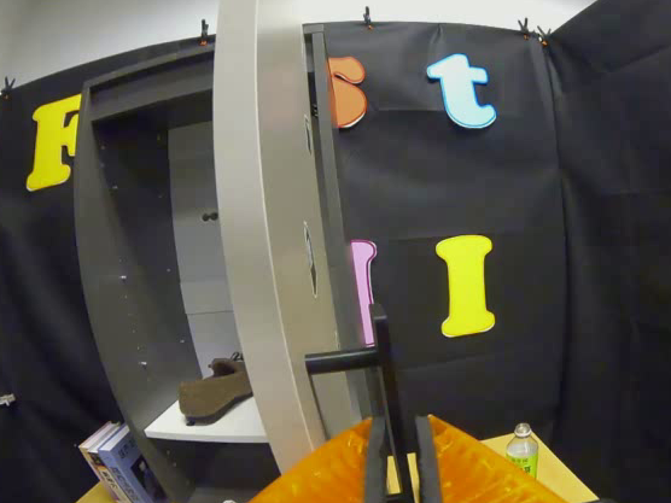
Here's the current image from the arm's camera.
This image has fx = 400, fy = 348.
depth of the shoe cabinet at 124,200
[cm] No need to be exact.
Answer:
approx. 60 centimetres
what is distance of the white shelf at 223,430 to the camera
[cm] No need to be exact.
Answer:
approx. 51 centimetres
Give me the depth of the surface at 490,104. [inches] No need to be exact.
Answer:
approx. 41 inches
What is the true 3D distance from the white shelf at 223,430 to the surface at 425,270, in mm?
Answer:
approx. 710 millimetres
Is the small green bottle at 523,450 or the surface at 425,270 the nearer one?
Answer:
the small green bottle at 523,450
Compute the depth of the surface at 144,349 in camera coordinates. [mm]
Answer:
approx. 589 millimetres
